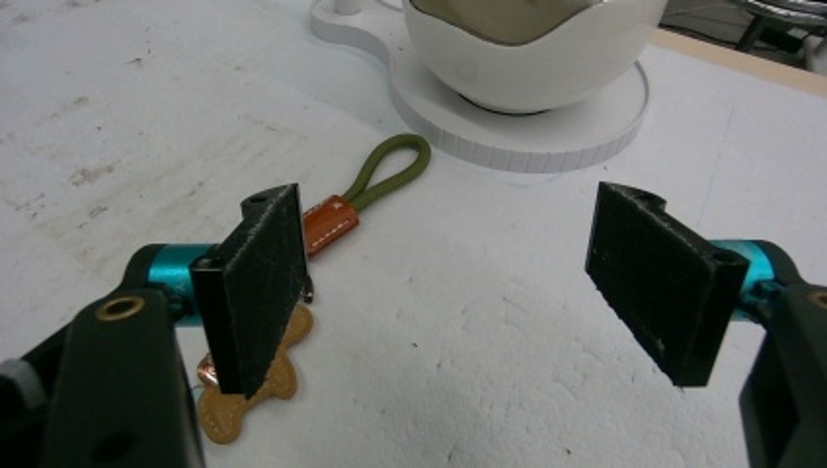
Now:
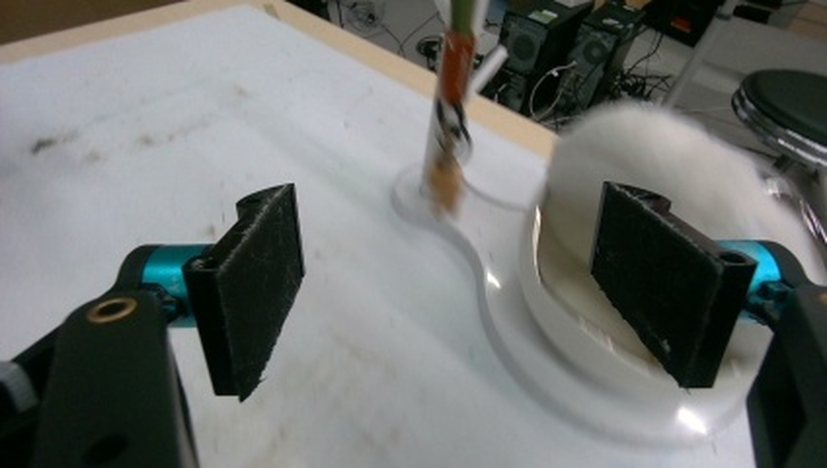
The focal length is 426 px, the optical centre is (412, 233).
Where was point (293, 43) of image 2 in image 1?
out of view
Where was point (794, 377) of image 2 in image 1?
on the gripper
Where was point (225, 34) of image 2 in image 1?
out of view
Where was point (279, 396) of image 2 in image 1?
[198, 161]
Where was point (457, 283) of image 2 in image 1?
[371, 77]
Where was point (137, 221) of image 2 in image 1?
[65, 59]
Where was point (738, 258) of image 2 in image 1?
on the gripper
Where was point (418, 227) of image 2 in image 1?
[336, 42]
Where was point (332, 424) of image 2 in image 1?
[246, 174]
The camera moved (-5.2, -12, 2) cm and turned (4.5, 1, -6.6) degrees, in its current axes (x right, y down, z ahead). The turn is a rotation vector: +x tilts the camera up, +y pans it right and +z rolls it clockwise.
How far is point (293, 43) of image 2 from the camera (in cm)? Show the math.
Same point in image 1: out of view, so can't triangulate
Depth ≈ 47.8 cm
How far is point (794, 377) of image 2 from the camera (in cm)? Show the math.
Same point in image 1: it moves with the camera, so can't triangulate
Depth ≈ 6.2 cm
